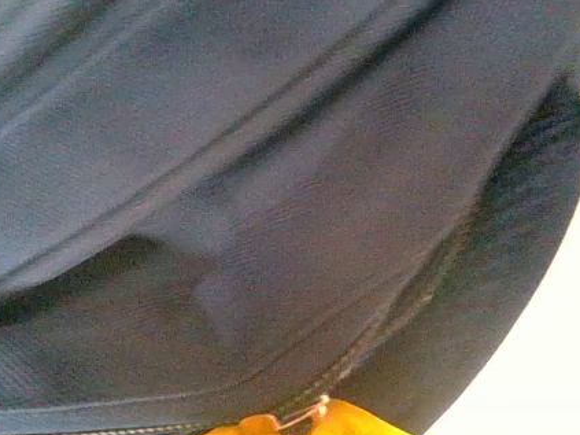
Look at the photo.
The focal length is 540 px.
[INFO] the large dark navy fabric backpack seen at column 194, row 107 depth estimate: 10 cm.
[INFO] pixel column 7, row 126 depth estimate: 10 cm.
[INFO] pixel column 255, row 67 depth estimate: 10 cm.
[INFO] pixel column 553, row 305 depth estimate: 14 cm.
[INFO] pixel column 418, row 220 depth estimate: 10 cm.
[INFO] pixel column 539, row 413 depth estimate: 15 cm.
